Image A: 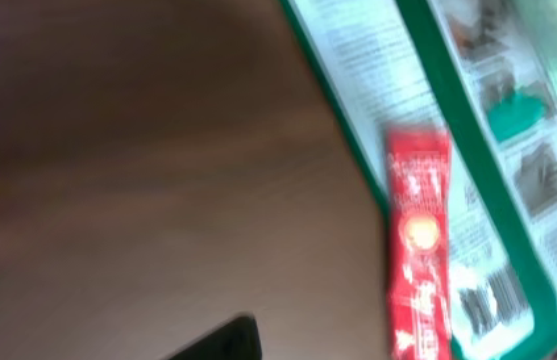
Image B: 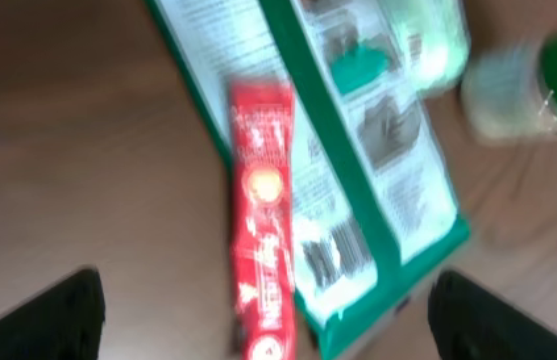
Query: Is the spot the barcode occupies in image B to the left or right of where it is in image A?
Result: left
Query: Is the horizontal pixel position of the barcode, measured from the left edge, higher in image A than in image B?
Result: yes
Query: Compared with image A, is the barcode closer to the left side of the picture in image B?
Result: yes
